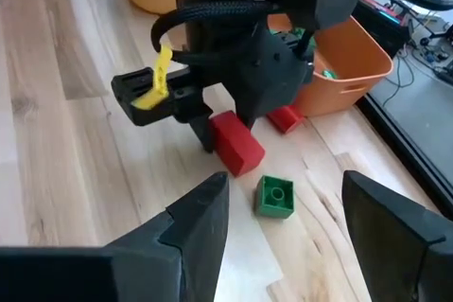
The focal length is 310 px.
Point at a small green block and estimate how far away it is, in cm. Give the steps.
Pixel: (274, 198)
Edges: (273, 217), (277, 178)
Size in pixels = sqrt((277 - 273)**2 + (217 - 178)**2) = 39 px
Physical size ~ 3.7 cm
Distance = focal length * physical size / size in pixels = 310 * 3.7 / 39 = 29.4 cm
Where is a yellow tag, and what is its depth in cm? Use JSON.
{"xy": [154, 97], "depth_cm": 22.0}
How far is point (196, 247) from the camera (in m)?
0.072
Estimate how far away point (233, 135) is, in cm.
30.3
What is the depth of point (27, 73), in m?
0.307
